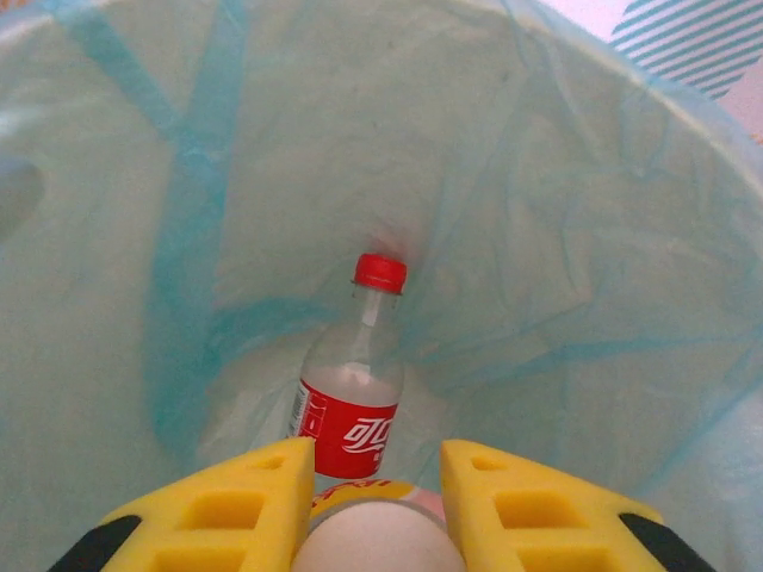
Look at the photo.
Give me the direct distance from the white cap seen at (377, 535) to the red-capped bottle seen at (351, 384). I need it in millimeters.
Straight line: 192 mm.
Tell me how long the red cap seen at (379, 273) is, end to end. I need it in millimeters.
30 mm.
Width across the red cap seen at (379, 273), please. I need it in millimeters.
It's about 19 mm across.
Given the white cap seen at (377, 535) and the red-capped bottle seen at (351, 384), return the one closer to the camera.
It looks like the white cap is nearer.
